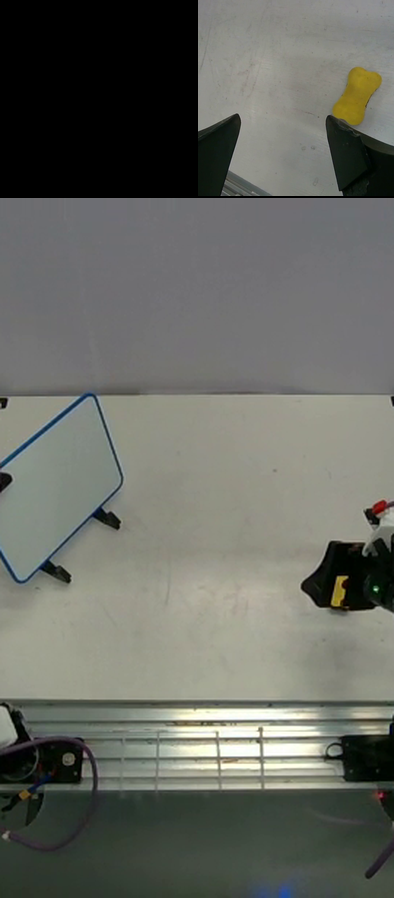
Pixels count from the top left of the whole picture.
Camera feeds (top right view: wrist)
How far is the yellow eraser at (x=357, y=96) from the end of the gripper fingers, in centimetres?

10.9

